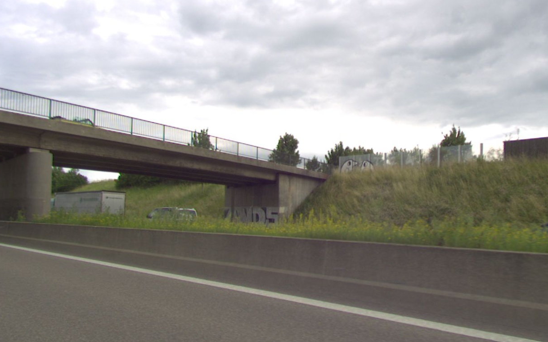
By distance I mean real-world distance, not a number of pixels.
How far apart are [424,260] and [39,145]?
1002 inches

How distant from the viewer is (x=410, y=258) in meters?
6.50

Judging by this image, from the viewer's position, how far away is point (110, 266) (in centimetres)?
1215

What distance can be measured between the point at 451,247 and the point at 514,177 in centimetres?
3026

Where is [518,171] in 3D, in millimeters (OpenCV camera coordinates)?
(18679, 17, 32481)

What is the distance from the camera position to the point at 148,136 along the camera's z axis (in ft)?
102

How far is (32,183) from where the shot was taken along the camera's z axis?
84.7 feet

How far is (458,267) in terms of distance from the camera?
5907mm

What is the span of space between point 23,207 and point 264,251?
21926mm

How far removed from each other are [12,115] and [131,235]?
1513 centimetres

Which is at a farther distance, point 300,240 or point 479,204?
point 479,204

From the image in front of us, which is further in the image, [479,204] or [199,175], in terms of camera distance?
[199,175]

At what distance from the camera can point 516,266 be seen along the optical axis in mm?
5338

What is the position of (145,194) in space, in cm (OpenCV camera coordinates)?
(-2248, 415, 8253)

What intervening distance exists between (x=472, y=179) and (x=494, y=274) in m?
31.5

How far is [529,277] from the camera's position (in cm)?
518

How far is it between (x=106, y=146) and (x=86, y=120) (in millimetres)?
2359

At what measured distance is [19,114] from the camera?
972 inches

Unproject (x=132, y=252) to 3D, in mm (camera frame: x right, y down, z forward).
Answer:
(-3861, 2223, 12839)

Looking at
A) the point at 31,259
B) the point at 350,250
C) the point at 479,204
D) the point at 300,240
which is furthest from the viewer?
the point at 479,204

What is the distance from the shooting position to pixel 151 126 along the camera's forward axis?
3146 centimetres

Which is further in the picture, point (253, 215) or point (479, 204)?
point (253, 215)

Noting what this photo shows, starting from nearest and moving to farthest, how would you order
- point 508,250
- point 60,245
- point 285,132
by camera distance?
point 508,250
point 60,245
point 285,132
